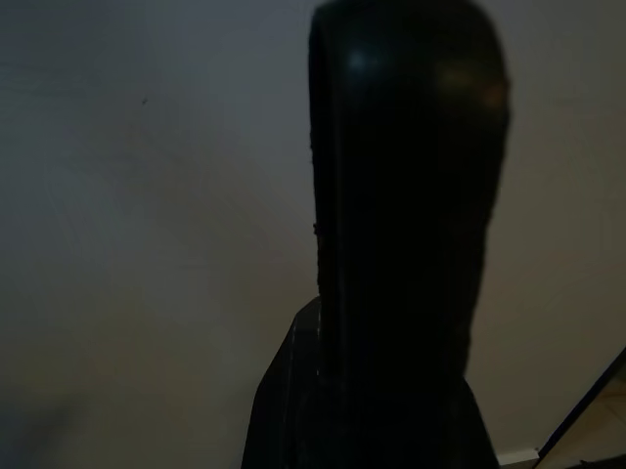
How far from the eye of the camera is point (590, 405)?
0.78 metres

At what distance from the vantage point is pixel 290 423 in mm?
66

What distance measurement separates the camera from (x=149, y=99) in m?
0.29

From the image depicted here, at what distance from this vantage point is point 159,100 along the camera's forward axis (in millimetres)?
297

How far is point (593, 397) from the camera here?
0.77 m

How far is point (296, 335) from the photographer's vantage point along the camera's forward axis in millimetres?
84

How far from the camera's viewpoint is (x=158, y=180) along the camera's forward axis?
32.7 centimetres
